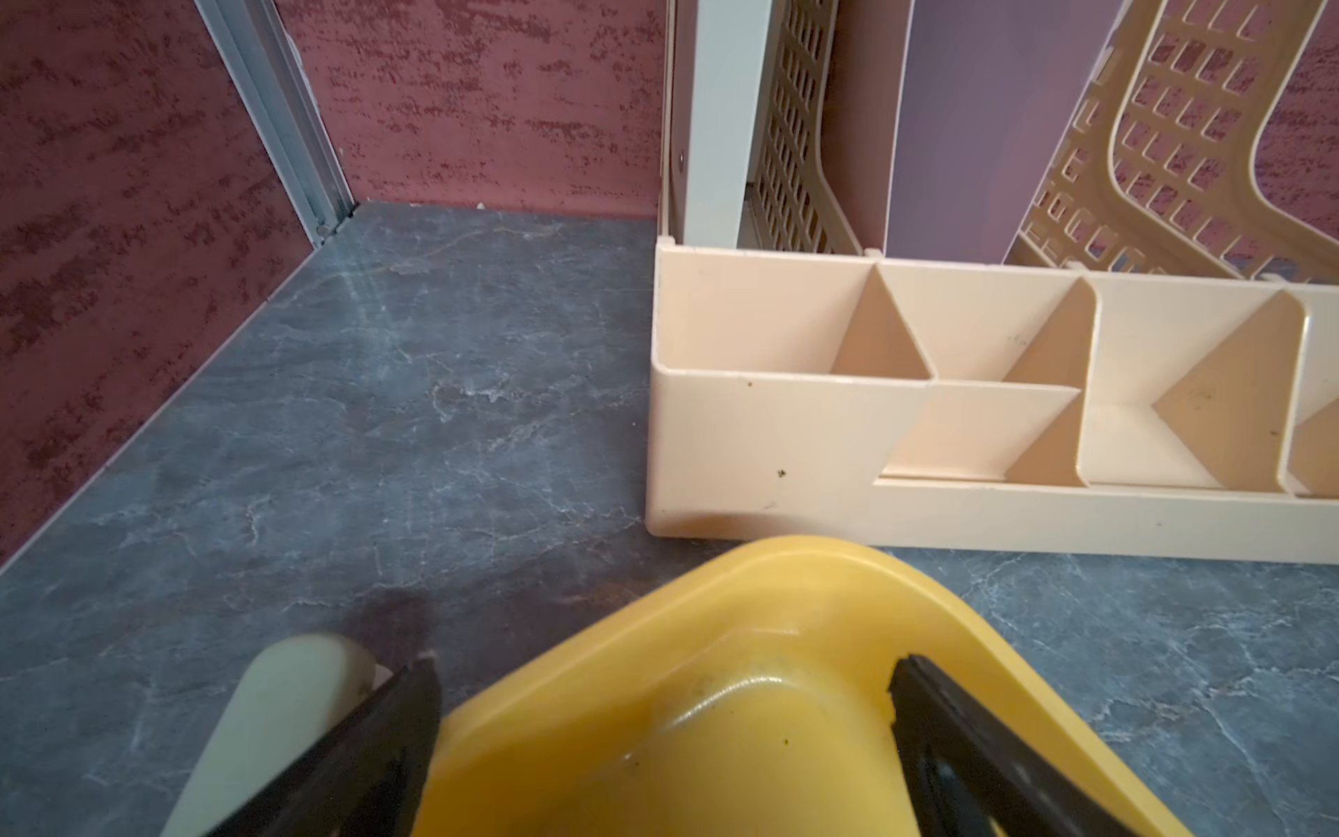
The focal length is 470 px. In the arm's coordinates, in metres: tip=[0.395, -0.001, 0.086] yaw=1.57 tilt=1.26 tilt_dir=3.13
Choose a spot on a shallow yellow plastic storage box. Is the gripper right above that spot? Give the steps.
Shallow yellow plastic storage box: at (704, 716)
Going straight down, the gripper lands at: (651, 767)
Error right in the image ≈ 0.017 m
Error up in the image ≈ 0.014 m
Image right, in the arm's axes = (cos(yaw), sin(yaw)) = (cos(1.57), sin(1.57)) = (0.001, 1.000)
Image up, in the arm's axes = (-sin(yaw), cos(yaw)) = (-1.000, 0.001)
Move = error right × image right + error up × image up = 0.017 × (0.001, 1.000) + 0.014 × (-1.000, 0.001) = (-0.014, 0.017) m
Target = tip + move = (0.395, -0.001) + (-0.014, 0.017) = (0.381, 0.016) m
Length of the move = √((-0.014)² + 0.017²) = 0.022 m
Lined up (within 0.02 m)? 0.022 ≥ 0.02, so no
